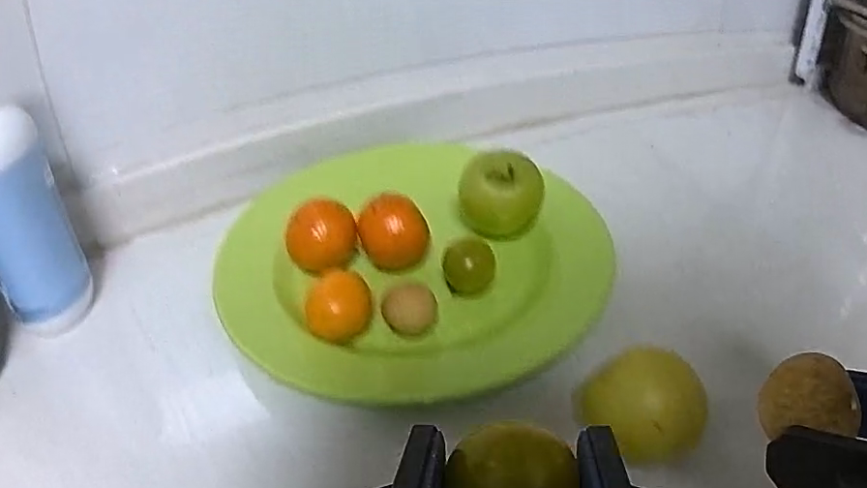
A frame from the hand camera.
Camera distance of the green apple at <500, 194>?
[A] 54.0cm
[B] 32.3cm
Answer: [B] 32.3cm
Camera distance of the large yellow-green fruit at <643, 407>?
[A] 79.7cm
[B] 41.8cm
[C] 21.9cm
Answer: [C] 21.9cm
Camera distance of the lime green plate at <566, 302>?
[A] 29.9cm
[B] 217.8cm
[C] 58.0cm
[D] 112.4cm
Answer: [A] 29.9cm
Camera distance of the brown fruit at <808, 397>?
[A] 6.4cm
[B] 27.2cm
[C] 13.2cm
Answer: [C] 13.2cm
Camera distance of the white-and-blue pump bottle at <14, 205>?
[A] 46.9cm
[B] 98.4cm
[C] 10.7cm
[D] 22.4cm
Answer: [D] 22.4cm
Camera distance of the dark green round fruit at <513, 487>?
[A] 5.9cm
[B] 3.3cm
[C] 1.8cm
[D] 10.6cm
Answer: [D] 10.6cm
